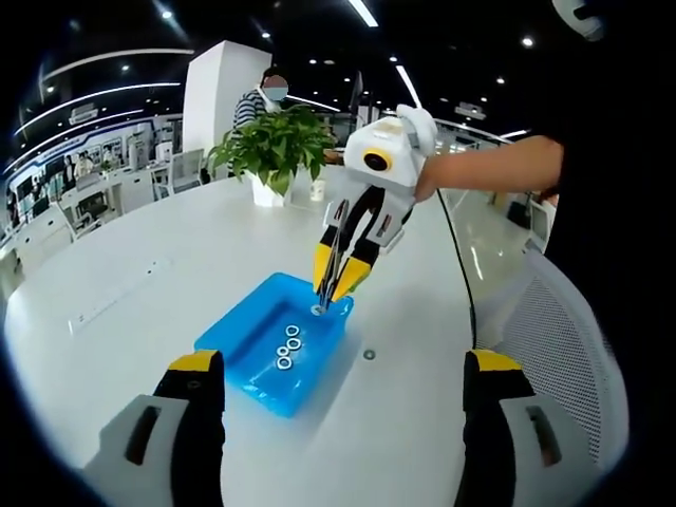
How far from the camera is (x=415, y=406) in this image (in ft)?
0.647

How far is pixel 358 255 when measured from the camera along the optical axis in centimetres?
21.0

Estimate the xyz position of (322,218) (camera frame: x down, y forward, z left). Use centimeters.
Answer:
(-10.7, 65.6, 5.5)

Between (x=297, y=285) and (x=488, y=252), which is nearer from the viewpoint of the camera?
(x=297, y=285)

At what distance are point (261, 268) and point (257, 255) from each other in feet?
0.173

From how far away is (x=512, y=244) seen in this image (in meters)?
2.750

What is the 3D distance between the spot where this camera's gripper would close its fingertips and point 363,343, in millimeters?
175

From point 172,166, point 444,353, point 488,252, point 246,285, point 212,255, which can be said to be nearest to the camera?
point 444,353

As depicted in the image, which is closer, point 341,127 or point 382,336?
point 382,336

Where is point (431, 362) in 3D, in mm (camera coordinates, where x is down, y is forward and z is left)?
(144, 252, -119)

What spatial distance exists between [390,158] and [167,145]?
146.89 inches

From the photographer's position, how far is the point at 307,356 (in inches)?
9.82

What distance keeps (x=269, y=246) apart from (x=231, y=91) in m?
3.278

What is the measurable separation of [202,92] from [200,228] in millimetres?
3298

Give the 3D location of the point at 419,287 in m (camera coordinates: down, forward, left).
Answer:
(0.063, 0.396, -0.147)

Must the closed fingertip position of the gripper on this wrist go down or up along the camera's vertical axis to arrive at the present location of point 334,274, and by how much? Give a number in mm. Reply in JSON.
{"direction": "up", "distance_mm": 39}

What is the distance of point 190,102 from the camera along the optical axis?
229.9 centimetres

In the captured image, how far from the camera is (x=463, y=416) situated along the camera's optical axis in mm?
177

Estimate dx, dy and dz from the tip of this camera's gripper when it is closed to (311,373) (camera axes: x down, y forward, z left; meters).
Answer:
(0.053, 0.071, 0.032)

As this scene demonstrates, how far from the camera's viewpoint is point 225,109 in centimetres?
235.6

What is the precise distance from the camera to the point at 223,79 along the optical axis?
6.763 feet

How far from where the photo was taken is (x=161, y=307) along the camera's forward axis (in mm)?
267

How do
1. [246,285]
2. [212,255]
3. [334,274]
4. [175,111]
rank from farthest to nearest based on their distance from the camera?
[175,111] → [212,255] → [246,285] → [334,274]

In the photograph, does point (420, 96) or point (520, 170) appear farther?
point (420, 96)

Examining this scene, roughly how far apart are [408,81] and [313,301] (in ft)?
16.592

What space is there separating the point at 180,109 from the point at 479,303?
20.649ft

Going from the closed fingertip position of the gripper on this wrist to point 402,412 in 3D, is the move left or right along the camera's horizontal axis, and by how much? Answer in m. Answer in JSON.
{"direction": "right", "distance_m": 0.064}
